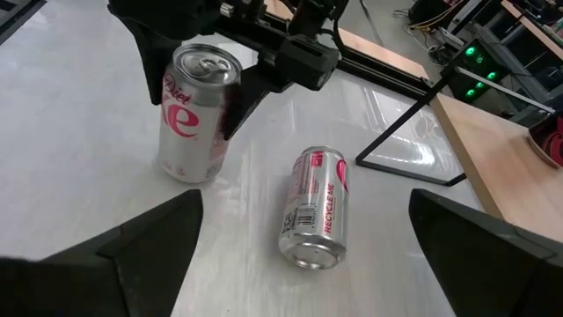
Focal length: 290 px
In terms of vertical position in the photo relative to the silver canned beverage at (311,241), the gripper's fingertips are further up.
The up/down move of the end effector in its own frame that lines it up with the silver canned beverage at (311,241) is 10 centimeters down.
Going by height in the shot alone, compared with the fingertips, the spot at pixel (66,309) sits lower.
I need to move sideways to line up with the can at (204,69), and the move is 7 centimeters left.
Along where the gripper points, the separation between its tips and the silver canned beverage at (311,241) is 11 centimeters.
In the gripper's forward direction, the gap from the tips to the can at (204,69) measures 12 centimeters.
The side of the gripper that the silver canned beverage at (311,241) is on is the right.
